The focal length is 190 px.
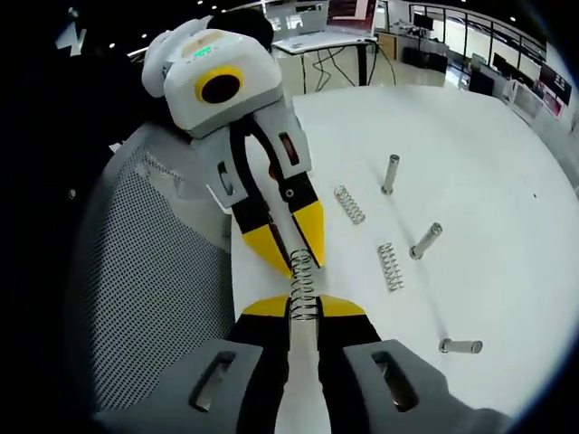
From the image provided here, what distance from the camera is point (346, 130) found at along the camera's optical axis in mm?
323

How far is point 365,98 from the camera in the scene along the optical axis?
398 millimetres

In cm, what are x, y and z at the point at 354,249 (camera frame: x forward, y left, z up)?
(19.9, -6.3, -3.8)

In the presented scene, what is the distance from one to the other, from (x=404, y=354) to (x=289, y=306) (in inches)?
2.71

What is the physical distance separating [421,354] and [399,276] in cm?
9.1

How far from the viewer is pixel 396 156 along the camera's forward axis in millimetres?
185

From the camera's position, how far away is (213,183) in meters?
0.129

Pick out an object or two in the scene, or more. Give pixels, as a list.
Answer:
- spring (304, 283)

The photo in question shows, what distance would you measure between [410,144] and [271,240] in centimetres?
29.7

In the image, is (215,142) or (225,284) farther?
(225,284)

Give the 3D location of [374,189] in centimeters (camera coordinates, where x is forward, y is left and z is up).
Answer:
(23.8, -10.3, 3.3)

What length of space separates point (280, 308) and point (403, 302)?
13.6 cm

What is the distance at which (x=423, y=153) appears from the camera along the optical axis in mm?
261

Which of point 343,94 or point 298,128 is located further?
point 343,94

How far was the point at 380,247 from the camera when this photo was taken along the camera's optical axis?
0.193 m

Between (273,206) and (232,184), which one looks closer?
(232,184)

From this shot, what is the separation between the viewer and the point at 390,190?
0.225 meters

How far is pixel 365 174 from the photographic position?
0.838 ft
